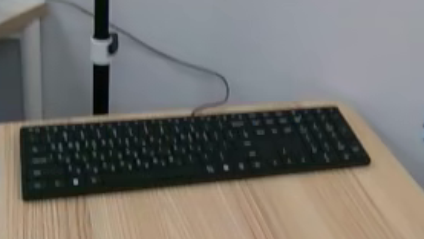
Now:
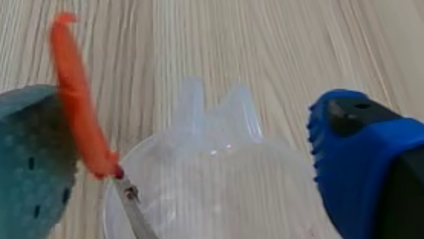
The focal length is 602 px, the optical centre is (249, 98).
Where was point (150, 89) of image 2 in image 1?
out of view
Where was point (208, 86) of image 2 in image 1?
out of view
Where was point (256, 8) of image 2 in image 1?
out of view
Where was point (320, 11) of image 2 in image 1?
out of view
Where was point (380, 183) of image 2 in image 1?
on the gripper
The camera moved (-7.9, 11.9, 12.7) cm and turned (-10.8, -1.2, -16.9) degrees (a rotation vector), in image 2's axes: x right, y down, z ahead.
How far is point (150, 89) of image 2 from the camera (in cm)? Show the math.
Same point in image 1: out of view, so can't triangulate
Depth by eye ≈ 36.3 cm
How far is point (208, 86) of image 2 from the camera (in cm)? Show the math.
Same point in image 1: out of view, so can't triangulate
Depth by eye ≈ 38.2 cm
